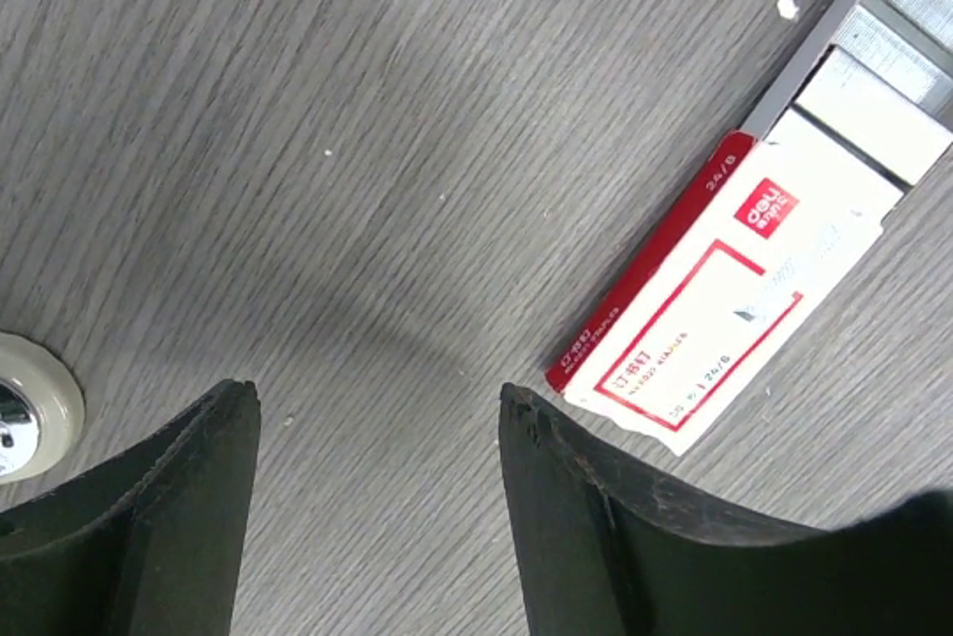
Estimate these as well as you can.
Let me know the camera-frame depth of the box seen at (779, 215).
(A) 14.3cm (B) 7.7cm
(A) 14.3cm
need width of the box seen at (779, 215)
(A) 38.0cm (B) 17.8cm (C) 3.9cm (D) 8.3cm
(C) 3.9cm
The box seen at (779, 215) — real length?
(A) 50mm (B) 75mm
(B) 75mm
